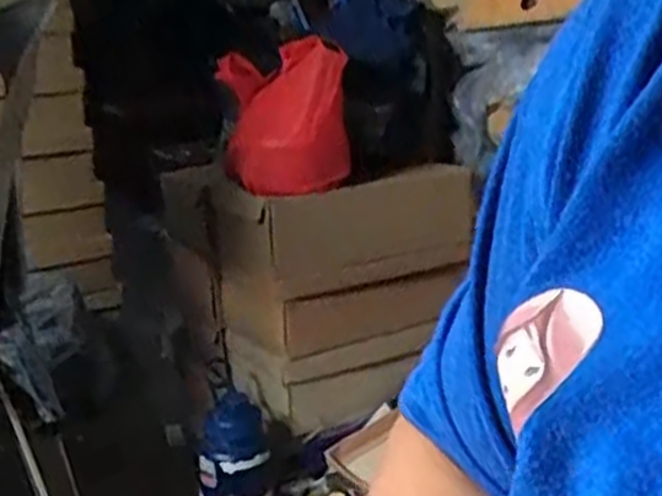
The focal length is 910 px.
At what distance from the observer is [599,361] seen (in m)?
0.207

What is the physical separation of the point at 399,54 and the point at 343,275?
318 mm

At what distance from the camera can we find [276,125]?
108.7cm

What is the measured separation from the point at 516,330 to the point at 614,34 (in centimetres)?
8.0

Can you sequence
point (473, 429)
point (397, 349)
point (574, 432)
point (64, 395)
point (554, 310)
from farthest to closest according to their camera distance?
1. point (64, 395)
2. point (397, 349)
3. point (473, 429)
4. point (554, 310)
5. point (574, 432)

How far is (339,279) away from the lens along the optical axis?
113.9 cm

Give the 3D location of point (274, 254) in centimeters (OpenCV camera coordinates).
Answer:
(-6.8, 0.8, 108.6)

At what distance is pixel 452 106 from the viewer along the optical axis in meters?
1.284

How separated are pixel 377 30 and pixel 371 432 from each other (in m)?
0.530

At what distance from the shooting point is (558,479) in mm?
197

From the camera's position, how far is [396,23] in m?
1.231

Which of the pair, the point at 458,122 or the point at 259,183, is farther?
the point at 458,122

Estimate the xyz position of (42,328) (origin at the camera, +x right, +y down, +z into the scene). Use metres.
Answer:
(-0.521, 0.145, 1.639)

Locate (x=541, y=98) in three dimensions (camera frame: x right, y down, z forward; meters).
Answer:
(0.062, -0.044, 0.268)

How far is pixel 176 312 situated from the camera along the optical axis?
1478 mm

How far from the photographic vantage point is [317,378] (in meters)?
1.162

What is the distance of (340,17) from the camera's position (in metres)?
1.139

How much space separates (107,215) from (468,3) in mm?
1130

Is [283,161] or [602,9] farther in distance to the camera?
[283,161]

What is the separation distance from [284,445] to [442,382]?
2.743 feet

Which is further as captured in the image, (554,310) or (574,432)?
(554,310)

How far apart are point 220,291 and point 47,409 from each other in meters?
0.302

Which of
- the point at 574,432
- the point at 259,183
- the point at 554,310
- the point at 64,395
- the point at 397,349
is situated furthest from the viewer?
the point at 64,395
